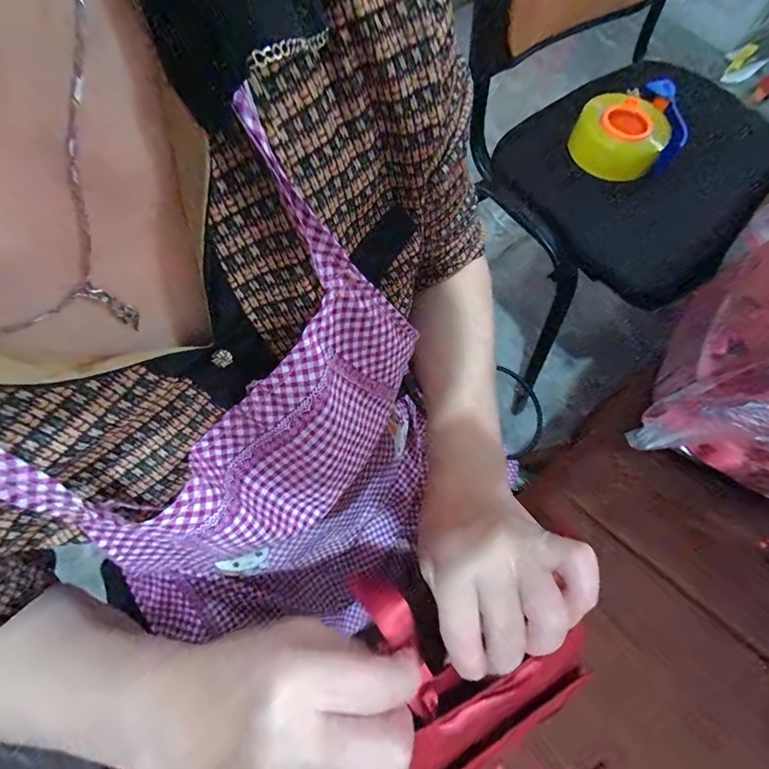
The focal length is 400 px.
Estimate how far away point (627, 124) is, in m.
0.583
